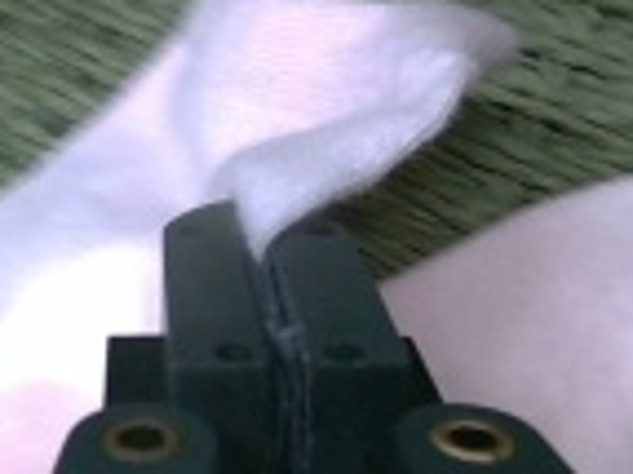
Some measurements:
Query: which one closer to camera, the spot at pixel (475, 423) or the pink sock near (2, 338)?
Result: spot at pixel (475, 423)
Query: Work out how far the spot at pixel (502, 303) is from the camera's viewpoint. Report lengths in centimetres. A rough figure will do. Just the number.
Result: 15
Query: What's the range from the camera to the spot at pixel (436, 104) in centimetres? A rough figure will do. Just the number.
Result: 13
